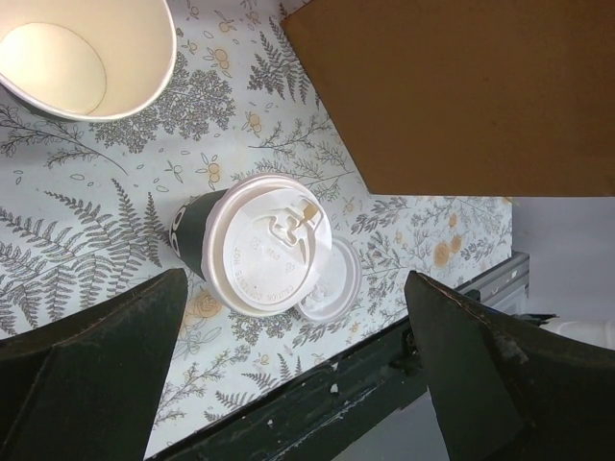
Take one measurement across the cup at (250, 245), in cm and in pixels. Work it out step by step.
Physical size: about 8.3 cm
Opposite edges: (209, 281), (310, 193)
Size in the image = sqrt((310 - 209)^2 + (281 - 193)^2) = 134 px
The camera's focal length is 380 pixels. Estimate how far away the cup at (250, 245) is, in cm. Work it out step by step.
Distance from the camera = focal length * physical size / size in the image = 380 * 8.3 / 134 = 23.5 cm
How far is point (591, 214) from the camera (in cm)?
63.8
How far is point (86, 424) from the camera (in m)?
0.080
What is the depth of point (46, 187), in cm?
25.3
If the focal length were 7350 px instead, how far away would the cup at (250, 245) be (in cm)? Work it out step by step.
Distance from the camera = focal length * physical size / size in the image = 7350 * 8.3 / 134 = 455.3 cm
